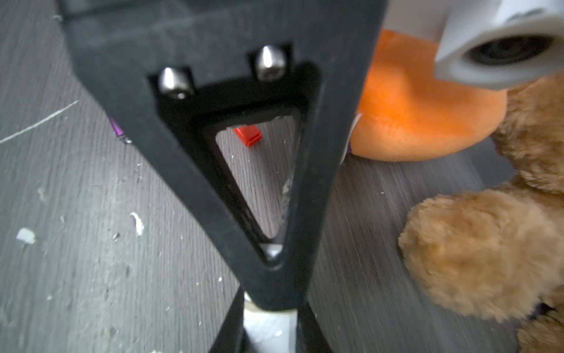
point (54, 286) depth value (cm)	11
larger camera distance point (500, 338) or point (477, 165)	point (477, 165)
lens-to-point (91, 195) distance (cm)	14
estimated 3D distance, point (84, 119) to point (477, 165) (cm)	37
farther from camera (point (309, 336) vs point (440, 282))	point (440, 282)
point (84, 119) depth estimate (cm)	16
